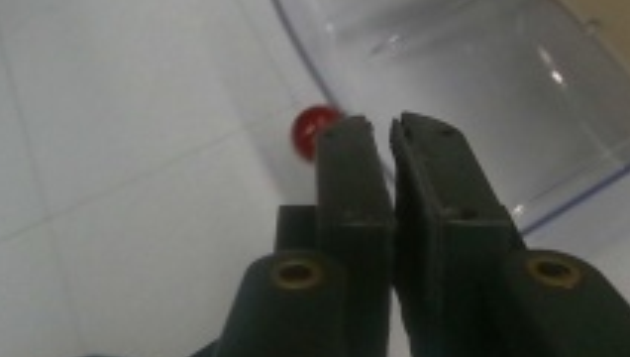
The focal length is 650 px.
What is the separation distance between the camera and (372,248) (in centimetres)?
7.7

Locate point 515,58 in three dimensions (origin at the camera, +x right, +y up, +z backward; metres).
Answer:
(0.070, 0.042, -0.223)

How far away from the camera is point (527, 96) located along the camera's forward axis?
0.215 m

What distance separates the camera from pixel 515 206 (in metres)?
0.198

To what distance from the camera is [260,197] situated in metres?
0.212

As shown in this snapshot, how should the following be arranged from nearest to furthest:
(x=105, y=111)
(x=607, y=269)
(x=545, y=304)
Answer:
(x=545, y=304), (x=607, y=269), (x=105, y=111)

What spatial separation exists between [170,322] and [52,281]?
4.3cm

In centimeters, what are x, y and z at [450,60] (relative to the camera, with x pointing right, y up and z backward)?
(4.8, 4.2, -22.5)

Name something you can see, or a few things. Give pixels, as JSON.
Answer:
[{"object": "clear drawer", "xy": [471, 58]}]

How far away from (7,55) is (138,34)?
53 millimetres

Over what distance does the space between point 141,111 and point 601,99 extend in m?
0.160

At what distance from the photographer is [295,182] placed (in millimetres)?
213

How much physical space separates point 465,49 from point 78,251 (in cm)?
14.8

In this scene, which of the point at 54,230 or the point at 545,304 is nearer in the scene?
the point at 545,304

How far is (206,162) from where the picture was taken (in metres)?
0.221

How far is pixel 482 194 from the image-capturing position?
8.0cm

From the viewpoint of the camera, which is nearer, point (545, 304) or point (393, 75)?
point (545, 304)

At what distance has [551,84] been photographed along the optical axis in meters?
0.216
